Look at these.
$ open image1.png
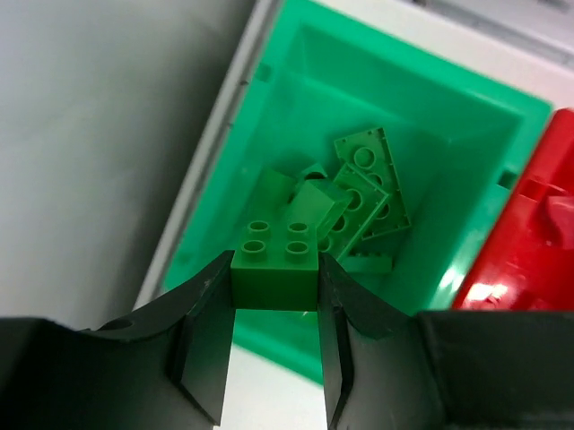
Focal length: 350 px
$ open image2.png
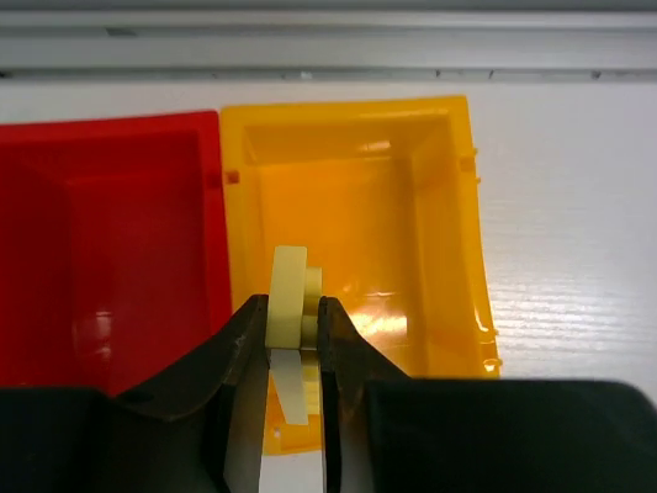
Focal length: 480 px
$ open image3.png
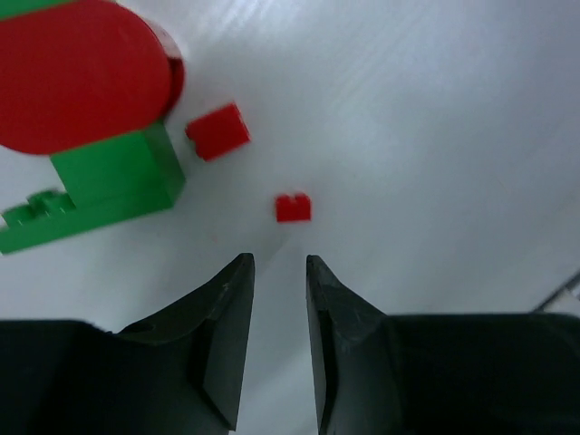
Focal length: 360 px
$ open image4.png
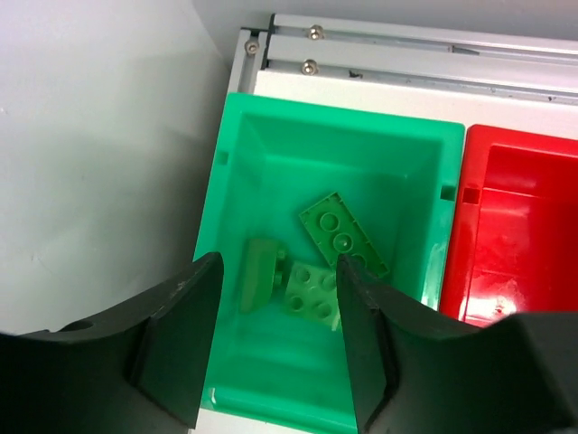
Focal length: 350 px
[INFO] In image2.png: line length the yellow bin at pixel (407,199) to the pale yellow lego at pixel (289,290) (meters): 0.173
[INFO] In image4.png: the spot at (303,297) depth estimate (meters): 0.227
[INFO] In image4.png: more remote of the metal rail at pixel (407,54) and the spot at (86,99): metal rail at pixel (407,54)
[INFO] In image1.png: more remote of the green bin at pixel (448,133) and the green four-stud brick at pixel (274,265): green bin
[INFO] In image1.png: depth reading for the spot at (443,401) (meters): 0.032
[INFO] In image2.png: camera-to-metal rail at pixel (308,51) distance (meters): 0.308
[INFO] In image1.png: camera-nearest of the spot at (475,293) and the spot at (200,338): spot at (200,338)
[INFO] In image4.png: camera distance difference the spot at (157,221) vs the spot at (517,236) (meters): 0.084
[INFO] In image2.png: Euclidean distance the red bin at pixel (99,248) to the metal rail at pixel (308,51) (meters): 0.179
